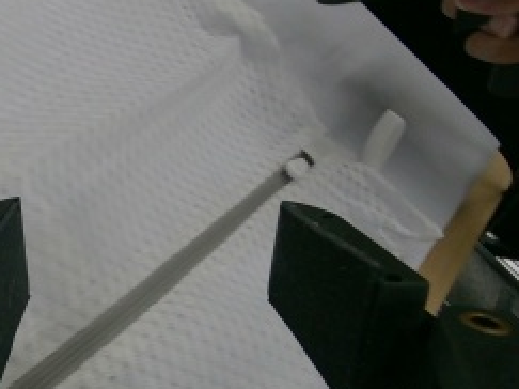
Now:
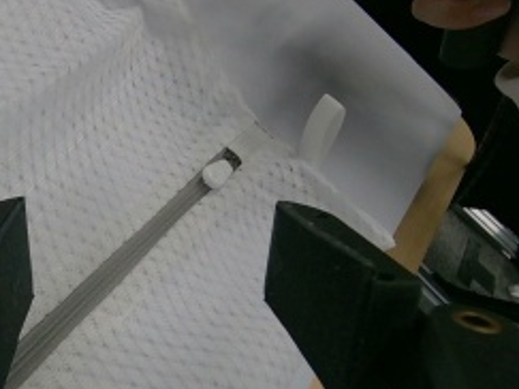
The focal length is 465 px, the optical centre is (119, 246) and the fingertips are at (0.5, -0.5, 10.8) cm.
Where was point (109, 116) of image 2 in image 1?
[208, 121]
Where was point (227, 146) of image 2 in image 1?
[303, 149]
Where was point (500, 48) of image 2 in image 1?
out of view
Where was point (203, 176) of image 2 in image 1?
[287, 168]
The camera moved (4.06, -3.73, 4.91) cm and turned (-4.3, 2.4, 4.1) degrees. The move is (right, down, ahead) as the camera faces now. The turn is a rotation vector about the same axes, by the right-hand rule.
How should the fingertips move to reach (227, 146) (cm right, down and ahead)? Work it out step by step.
Same point in image 1: (303, 149)
Lens distortion: small
With the camera's turn undone = (303, 149) rotated by (4.3, -2.4, -4.1) degrees = (276, 101)
Shift in x = 276 - 227 = 49 px
Pixels from centre = 276 - 119 = 157 px
Depth = (focal length * move right - pixels from centre * move ahead) / shift = (465 * 4.06 - 157 * 4.91) / 49 = (1887.9 - 770.87) / 49 = 1117.03 / 49 = 22.8 cm
Right of the camera = (x - centre x) * depth / focal length = (227 - 119) * 22.8 / 465 = 5.3 cm
Down from the camera = (y - centre y) * depth / focal length = (146 - 246) * 22.8 / 465 = -4.9 cm
From the fingertips = (right, down, depth) - fingertips = (5.3, -4.9, 22.8) - (0.5, -0.5, 10.8) = (4.8, -4.4, 12.0) cm
Is that point where the fingertips would close? no
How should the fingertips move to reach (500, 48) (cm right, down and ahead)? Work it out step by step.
Same point in image 1: out of view, so can't triangulate
Depth ~ 22.6 cm
Right of the camera ~ 18.7 cm
Down from the camera ~ -9.7 cm
From the fingertips = (right, down, depth) - fingertips = (18.7, -9.7, 22.6) - (0.5, -0.5, 10.8) = (18.2, -9.2, 11.8) cm
Is that point where the fingertips would close? no
